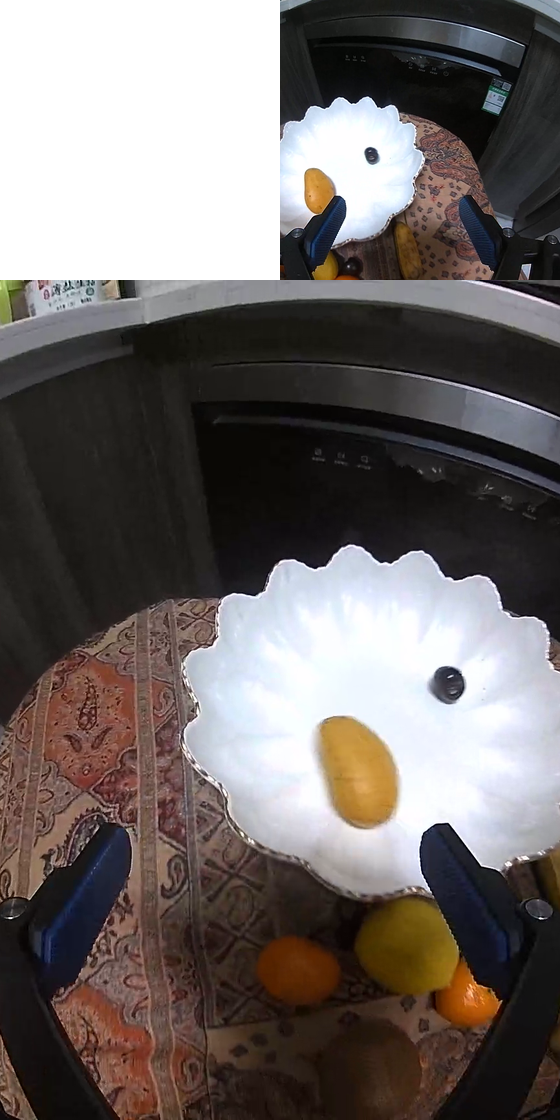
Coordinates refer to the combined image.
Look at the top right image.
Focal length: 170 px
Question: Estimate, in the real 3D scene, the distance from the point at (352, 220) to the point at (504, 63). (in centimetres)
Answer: Around 39.1 centimetres.

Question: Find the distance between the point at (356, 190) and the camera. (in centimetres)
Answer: Roughly 26.6 centimetres.

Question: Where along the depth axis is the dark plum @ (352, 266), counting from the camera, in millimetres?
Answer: Looks like 170 millimetres.

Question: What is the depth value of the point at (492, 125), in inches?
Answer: That's 15.8 inches.

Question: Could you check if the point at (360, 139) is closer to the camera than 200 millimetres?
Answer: No.

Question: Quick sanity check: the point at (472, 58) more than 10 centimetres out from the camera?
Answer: Yes.

